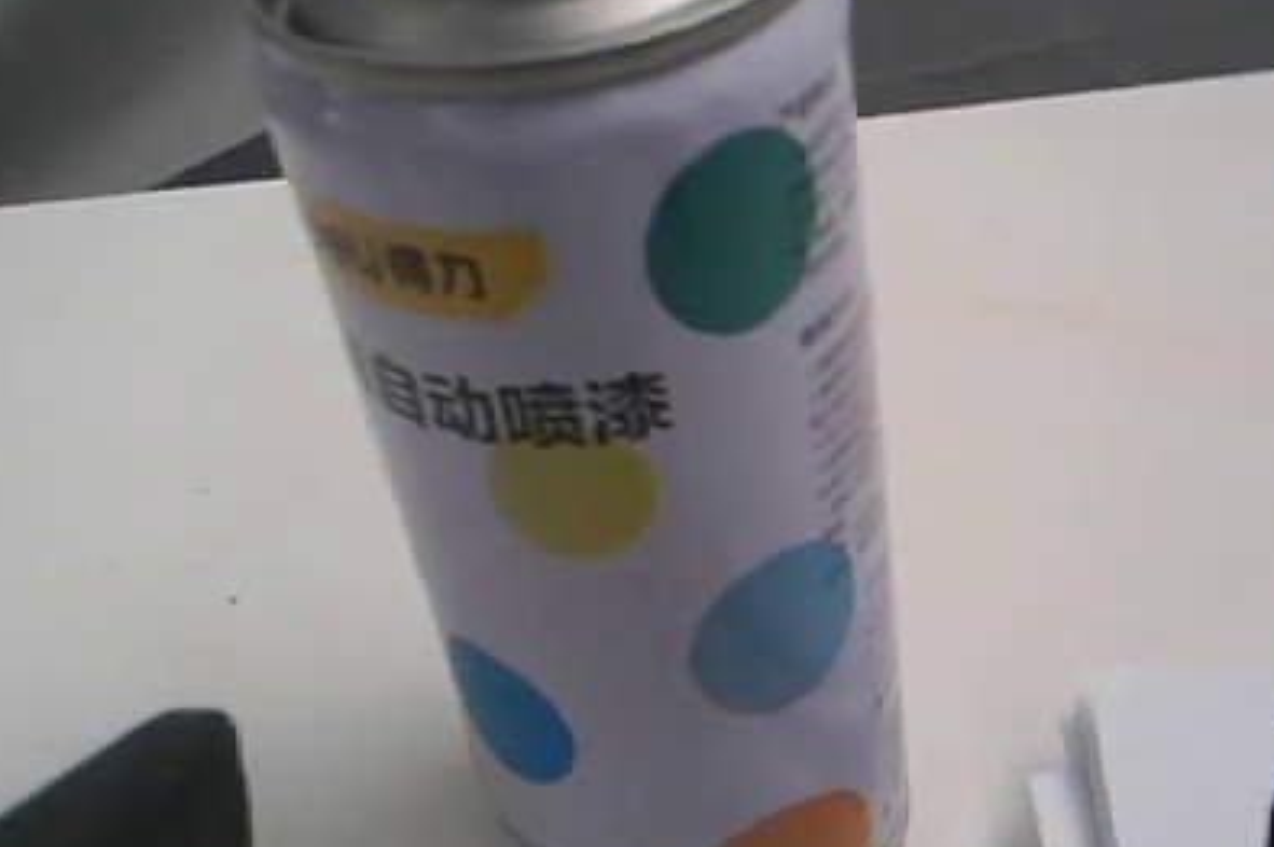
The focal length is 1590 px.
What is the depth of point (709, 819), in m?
0.191
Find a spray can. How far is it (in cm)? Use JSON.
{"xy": [596, 399], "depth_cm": 15.1}
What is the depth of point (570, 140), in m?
0.135
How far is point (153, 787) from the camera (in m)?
0.097
